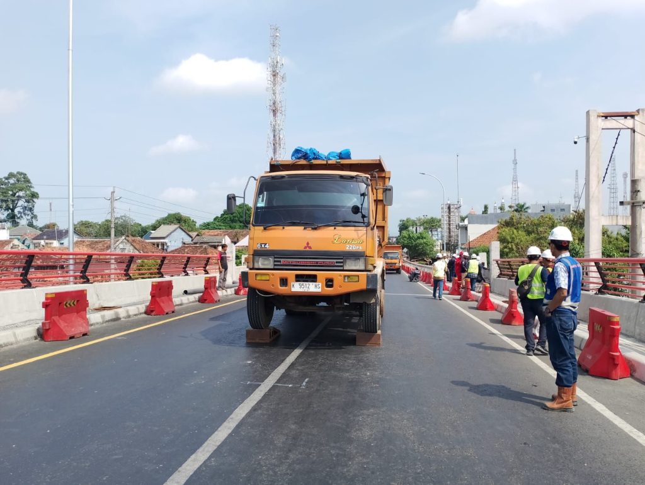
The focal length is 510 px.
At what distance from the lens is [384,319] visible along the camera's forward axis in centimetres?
1201

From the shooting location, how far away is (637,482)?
3537mm

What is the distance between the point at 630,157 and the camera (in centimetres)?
2230

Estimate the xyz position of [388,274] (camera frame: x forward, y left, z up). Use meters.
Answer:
(45.66, -5.94, -2.90)

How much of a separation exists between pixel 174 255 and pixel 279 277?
12.0 metres

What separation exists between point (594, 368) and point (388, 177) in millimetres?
5718

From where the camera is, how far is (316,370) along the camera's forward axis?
667 centimetres

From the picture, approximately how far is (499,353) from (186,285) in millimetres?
12893

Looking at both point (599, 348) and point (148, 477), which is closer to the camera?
point (148, 477)

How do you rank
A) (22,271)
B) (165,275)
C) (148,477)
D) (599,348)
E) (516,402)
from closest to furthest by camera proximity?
(148,477), (516,402), (599,348), (22,271), (165,275)

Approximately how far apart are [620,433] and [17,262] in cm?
1100

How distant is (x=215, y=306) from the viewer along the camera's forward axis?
15.0 m

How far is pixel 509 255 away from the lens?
5234 cm

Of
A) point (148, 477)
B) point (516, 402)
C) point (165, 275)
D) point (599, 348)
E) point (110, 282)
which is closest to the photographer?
point (148, 477)

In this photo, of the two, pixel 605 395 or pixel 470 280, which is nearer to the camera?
pixel 605 395

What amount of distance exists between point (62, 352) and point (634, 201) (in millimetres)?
19745

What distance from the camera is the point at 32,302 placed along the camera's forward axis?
33.8ft

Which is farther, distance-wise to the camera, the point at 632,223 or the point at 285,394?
the point at 632,223

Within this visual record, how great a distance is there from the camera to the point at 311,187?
27.1 ft

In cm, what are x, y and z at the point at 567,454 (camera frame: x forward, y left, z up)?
(404, -196, -170)

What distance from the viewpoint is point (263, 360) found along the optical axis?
7191mm

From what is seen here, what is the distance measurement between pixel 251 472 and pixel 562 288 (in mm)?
3605

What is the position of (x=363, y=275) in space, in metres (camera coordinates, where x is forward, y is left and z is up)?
(7.65, -0.61, -0.50)
